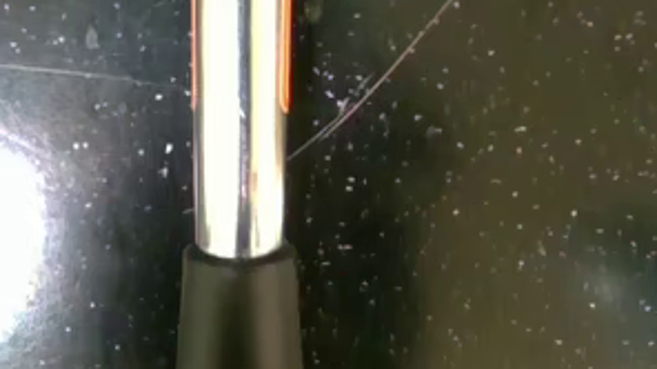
Depth of pixel (x=607, y=118) from the viewer, in inches? Answer in JSON.

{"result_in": 3.6}

Depth of the hammer @ (x=240, y=116) from the viewer, in inches? Answer in JSON.

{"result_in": 3.1}

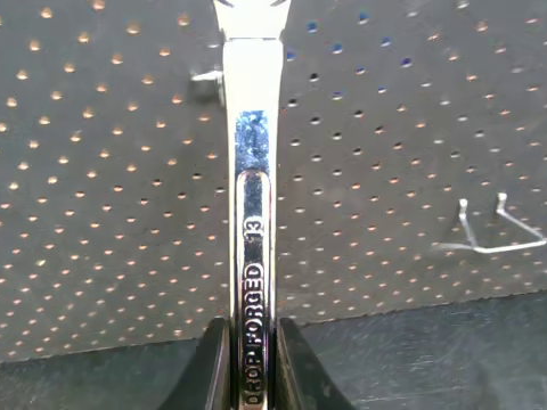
Depth of pixel (x=198, y=289) from the viewer, in inches? Answer in JSON.

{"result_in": 11.8}

Depth of the hook @ (x=209, y=78) from the viewer, in inches? Answer in JSON.

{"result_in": 7.9}

